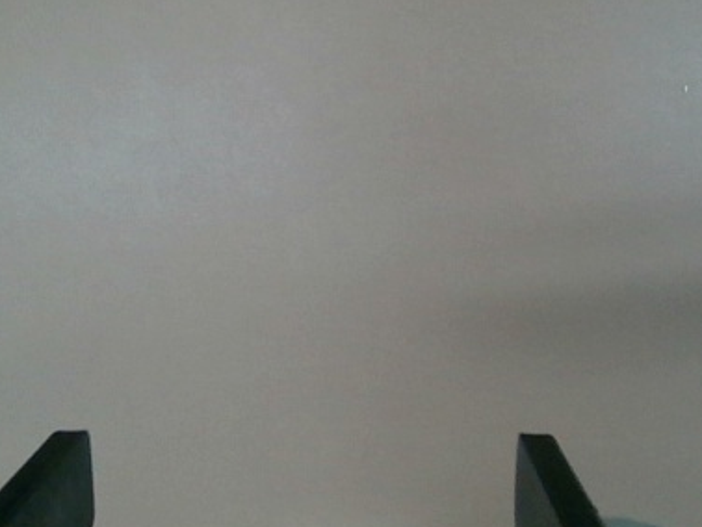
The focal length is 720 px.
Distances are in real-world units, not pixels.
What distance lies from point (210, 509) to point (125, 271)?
0.231 m

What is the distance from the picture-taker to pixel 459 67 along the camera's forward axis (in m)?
0.615

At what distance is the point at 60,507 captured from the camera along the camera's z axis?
0.140 m

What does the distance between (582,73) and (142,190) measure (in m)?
0.401

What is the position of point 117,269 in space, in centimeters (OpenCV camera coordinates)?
(-21.1, 0.5, 65.3)

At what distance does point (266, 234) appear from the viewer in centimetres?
64.1

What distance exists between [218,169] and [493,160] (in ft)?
0.795

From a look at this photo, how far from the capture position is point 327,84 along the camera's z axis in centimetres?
62.2

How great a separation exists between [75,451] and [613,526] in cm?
62.1

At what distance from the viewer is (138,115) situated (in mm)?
634

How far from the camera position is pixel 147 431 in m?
0.670

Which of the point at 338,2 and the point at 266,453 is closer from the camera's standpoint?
the point at 338,2

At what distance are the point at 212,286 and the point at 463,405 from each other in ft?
0.811

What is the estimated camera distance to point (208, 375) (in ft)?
2.167

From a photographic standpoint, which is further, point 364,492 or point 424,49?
point 364,492

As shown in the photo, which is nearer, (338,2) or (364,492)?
(338,2)

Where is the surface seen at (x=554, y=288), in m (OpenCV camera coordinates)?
(0.178, 0.021, 0.634)

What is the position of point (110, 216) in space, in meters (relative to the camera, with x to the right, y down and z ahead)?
(-0.217, -0.043, 0.647)

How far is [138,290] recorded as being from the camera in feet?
2.146

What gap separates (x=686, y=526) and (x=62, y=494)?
25.70 inches

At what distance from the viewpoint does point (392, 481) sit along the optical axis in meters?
0.664
